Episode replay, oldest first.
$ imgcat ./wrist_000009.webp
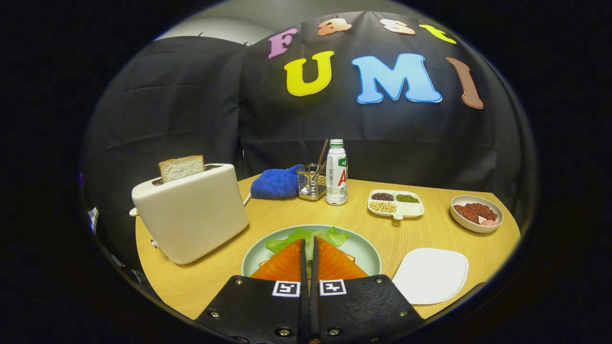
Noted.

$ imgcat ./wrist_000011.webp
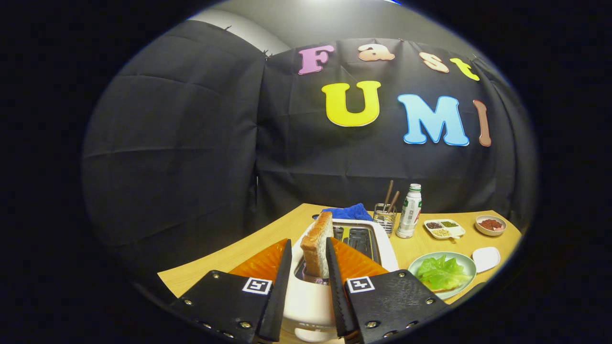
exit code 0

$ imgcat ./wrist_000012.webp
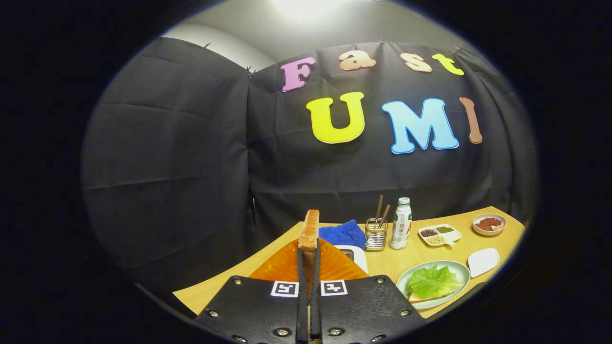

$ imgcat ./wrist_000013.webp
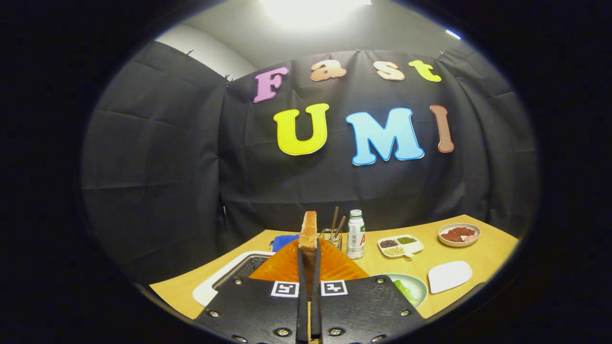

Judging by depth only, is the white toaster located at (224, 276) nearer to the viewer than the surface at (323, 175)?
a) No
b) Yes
b) Yes
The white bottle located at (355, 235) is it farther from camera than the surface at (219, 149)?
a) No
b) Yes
a) No
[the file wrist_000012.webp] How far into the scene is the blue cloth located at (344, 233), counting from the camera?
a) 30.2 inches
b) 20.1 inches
b) 20.1 inches
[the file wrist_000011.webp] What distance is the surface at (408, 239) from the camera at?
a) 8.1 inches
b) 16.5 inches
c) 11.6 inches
b) 16.5 inches
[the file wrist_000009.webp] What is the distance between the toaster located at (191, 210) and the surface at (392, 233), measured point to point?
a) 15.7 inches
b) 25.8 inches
a) 15.7 inches
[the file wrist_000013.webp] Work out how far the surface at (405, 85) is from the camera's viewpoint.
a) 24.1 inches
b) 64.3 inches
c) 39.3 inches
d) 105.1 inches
a) 24.1 inches
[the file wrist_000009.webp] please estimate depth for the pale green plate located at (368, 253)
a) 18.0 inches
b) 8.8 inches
b) 8.8 inches
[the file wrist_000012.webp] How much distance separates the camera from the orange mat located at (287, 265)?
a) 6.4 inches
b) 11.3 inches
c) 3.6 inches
c) 3.6 inches
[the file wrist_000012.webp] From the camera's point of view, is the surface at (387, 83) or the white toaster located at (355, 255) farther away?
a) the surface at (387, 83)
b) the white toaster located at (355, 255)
a) the surface at (387, 83)
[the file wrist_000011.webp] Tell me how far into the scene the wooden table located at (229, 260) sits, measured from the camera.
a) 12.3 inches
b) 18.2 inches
a) 12.3 inches
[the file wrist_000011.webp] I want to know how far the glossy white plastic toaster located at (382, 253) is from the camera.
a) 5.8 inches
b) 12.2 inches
a) 5.8 inches
